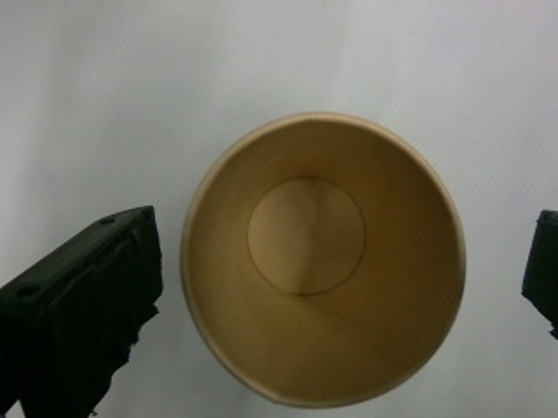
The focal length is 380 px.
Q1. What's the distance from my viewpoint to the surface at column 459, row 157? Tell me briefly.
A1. Roughly 17.7 cm.

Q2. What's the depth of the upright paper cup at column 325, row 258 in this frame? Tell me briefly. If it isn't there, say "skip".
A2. 17.5 cm, roughly.

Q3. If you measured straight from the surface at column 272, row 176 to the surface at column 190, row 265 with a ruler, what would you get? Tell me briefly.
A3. Estimated: 7.0 cm.

